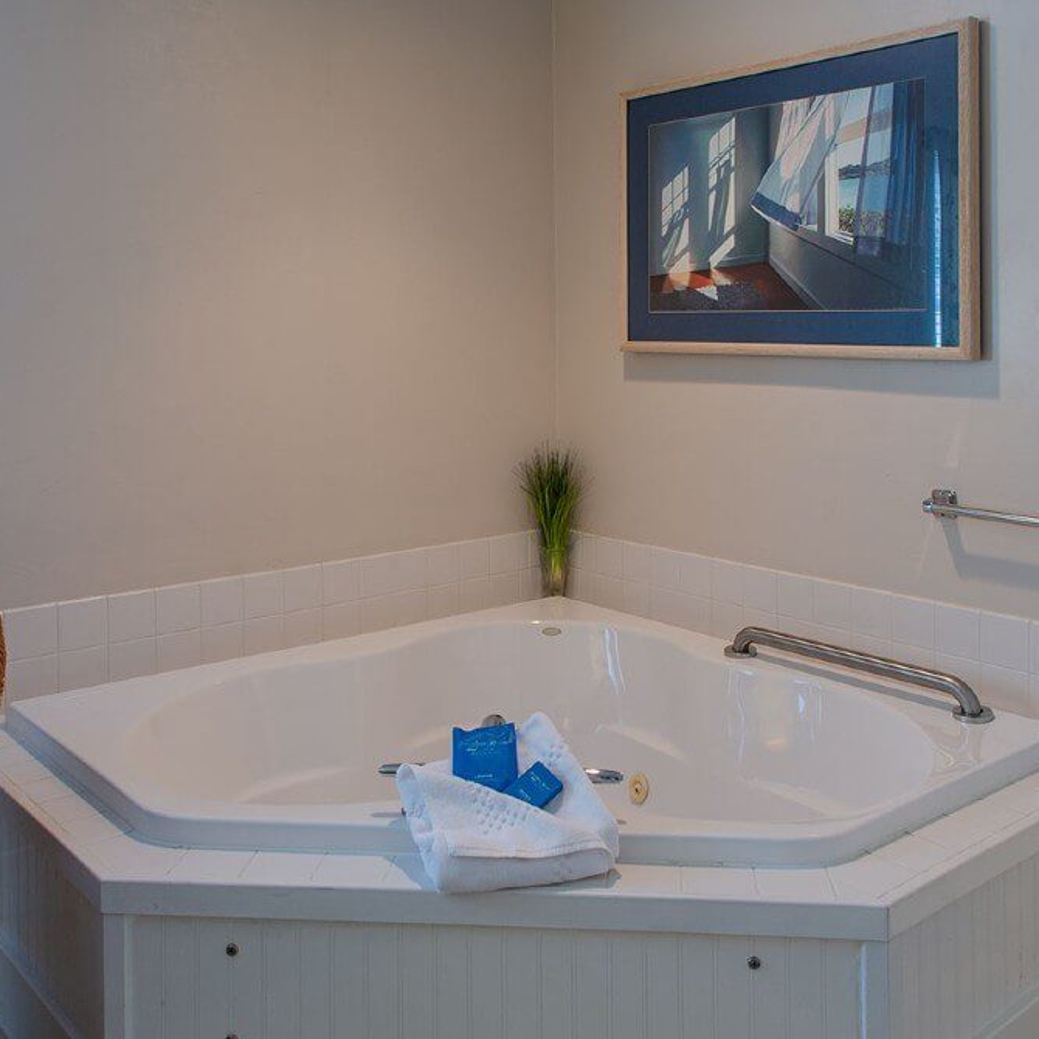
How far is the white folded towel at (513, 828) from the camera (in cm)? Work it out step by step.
Opposite edges: (417, 863), (617, 821)
Real size ~ 28.0 cm
Size in pixels = sqrt((617 - 417)**2 + (863 - 821)**2) = 204 px
Focal length ~ 1360 px
Depth = focal length * real size / size in pixels = 1360 * 28.0 / 204 = 186.7 cm
